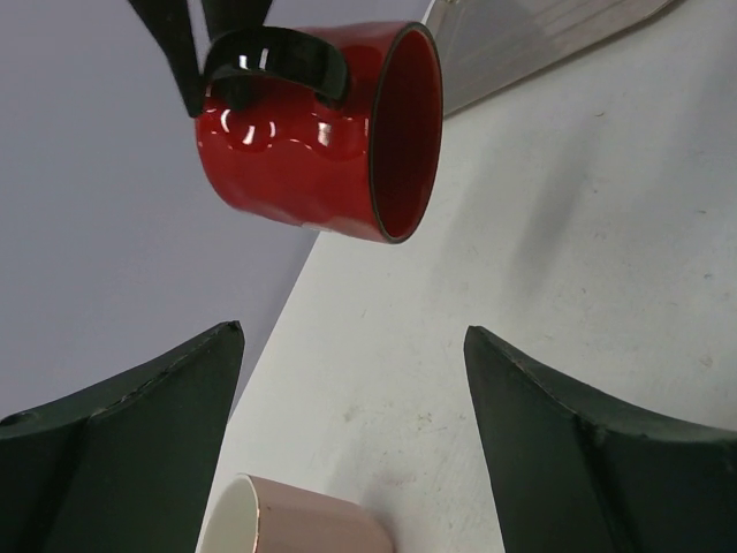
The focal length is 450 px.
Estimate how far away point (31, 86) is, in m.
0.48
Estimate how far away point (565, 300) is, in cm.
28.0
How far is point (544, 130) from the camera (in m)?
0.36
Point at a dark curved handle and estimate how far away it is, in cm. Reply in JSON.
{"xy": [278, 52], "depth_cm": 13.4}
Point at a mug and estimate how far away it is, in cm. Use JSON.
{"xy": [331, 146], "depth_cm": 16.2}
